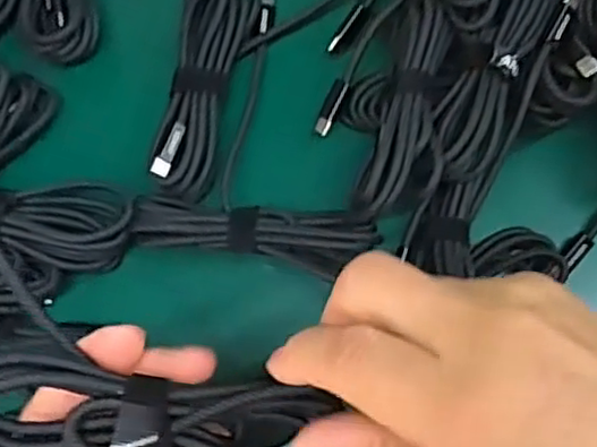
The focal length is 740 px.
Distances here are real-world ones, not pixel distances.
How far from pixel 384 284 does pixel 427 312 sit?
0.055ft

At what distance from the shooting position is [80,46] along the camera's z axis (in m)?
0.367

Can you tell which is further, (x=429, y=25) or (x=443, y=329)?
(x=429, y=25)

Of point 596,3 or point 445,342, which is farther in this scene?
point 596,3

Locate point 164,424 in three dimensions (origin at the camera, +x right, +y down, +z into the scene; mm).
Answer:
(-37, 57, 212)

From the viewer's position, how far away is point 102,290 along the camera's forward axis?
0.348 metres

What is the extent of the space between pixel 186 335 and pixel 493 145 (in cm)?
16.1

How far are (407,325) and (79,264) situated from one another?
0.650 ft

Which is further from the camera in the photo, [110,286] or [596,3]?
[110,286]

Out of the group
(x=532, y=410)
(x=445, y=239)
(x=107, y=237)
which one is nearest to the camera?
(x=532, y=410)

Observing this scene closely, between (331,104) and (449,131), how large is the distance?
0.059m

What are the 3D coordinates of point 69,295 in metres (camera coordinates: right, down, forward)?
(-0.102, 0.034, 0.350)

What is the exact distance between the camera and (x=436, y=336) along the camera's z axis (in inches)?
7.08

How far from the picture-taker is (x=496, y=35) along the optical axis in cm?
31.8

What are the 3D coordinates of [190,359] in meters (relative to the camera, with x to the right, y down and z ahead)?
(-0.033, 0.043, 0.233)

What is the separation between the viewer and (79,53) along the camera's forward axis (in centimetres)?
36.8

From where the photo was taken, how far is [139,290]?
1.136 ft

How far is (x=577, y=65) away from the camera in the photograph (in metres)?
0.305

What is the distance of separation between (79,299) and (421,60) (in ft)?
0.615

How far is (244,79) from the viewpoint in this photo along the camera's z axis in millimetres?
365

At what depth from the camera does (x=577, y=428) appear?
16.4cm

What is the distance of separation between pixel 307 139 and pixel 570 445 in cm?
22.2

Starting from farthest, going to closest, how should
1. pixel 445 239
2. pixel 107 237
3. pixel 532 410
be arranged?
pixel 107 237 > pixel 445 239 > pixel 532 410
